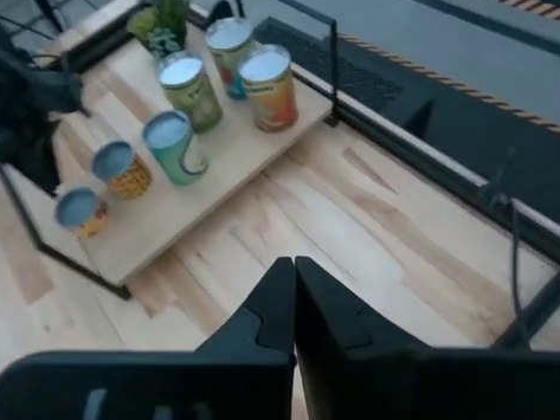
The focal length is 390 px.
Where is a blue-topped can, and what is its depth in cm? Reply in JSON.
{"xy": [230, 40], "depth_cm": 53.1}
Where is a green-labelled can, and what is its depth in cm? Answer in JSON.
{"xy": [172, 142], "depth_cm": 48.8}
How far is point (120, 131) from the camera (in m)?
0.697
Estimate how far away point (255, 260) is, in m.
0.518
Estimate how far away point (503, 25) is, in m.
1.793
